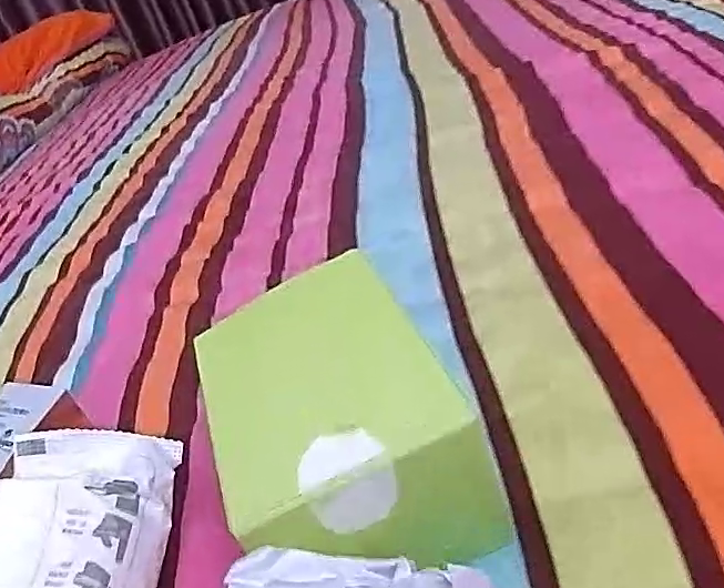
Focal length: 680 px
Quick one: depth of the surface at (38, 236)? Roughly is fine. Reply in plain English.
Roughly 20 in from the viewpoint.

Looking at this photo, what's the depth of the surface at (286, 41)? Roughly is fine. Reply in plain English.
Around 33 in.

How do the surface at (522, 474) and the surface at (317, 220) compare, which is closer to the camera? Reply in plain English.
Pretty sure it's the surface at (522, 474).

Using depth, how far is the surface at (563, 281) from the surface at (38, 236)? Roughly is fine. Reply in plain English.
roughly 17 in

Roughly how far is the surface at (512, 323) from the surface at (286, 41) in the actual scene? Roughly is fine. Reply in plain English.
Looks like 28 in.

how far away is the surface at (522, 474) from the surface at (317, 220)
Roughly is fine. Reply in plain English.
I'd say 8 in.

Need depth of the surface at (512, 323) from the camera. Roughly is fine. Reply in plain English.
9 in.

